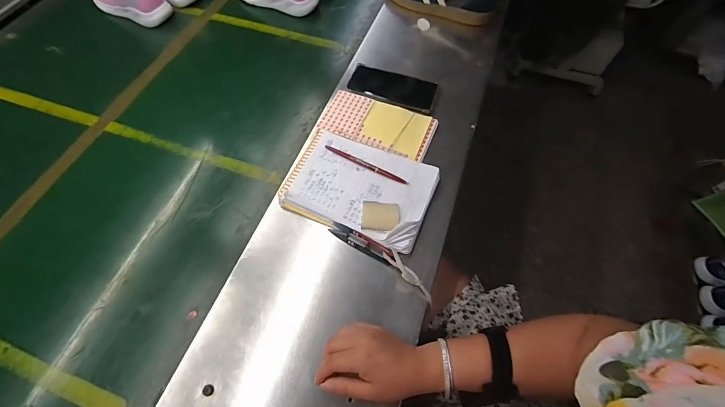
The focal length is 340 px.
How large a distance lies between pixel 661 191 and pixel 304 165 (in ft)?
4.498

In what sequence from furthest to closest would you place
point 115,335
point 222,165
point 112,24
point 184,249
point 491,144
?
point 491,144 → point 112,24 → point 222,165 → point 184,249 → point 115,335

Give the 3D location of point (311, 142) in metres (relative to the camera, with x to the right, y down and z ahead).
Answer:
(-0.084, -0.102, 0.561)

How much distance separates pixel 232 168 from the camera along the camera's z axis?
577mm

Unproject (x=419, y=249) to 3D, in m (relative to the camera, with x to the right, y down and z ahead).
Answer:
(0.081, 0.065, 0.481)

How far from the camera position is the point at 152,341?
455mm

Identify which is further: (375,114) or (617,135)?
(617,135)

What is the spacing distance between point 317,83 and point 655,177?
1.324 metres

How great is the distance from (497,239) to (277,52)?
953mm

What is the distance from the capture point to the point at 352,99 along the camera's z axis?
0.613 m

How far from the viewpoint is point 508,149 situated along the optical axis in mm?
1373

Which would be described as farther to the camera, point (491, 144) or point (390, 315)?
point (491, 144)

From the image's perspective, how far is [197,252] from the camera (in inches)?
20.43

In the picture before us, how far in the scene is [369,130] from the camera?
579 millimetres

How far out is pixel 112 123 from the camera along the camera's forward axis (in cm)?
62.2

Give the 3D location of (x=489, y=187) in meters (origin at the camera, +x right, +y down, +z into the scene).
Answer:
(0.493, -0.060, 1.305)

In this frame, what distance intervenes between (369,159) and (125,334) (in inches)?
16.47

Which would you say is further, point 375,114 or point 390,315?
point 375,114

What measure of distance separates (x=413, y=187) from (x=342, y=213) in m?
0.116

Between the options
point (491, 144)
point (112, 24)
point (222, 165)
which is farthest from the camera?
point (491, 144)

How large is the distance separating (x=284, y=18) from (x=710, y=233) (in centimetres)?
147.3

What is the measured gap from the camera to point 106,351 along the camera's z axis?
0.429 m

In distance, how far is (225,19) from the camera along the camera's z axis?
0.764 meters
